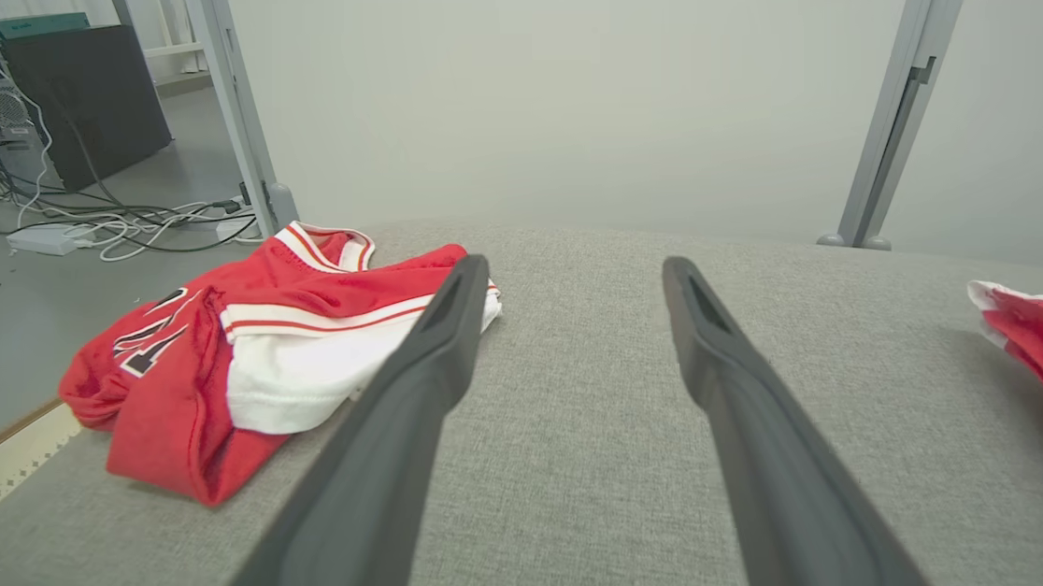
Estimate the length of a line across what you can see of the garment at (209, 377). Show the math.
Real span: about 22.0 cm
Endpoints: (108, 460), (373, 246)
Apparent span = sqrt((373 - 108)^2 + (460 - 246)^2) = 341 px
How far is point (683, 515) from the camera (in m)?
0.190
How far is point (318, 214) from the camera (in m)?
0.846
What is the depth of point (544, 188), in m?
0.742
